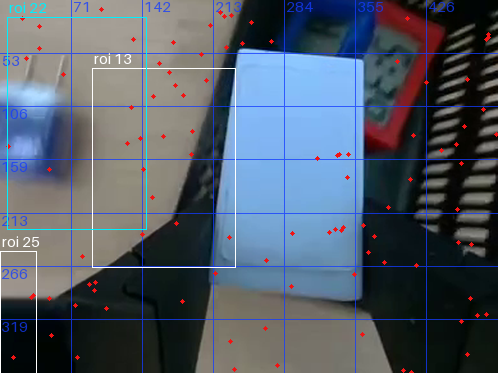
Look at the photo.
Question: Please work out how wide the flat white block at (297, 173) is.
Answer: 33 millimeters

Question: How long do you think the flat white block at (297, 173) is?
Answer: 58 millimeters

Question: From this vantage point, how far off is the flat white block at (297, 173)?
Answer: 98 millimeters

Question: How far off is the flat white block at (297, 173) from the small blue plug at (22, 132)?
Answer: 111 millimeters

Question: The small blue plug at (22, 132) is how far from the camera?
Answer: 155 millimeters

